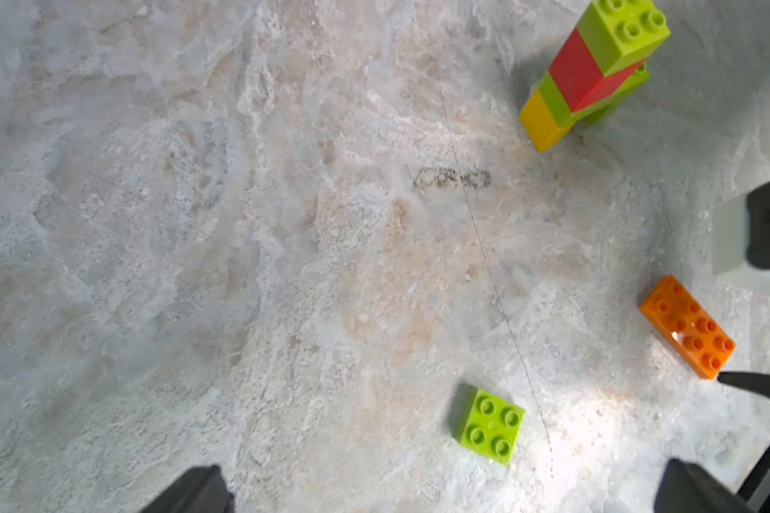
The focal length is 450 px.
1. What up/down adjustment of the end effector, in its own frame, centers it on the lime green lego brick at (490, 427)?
The up/down move of the end effector in its own frame that lines it up with the lime green lego brick at (490, 427) is 13.8 cm down.
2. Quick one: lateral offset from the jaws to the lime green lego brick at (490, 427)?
For the lime green lego brick at (490, 427): 3.1 cm right.
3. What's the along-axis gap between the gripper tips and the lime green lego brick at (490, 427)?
Approximately 13.3 cm.
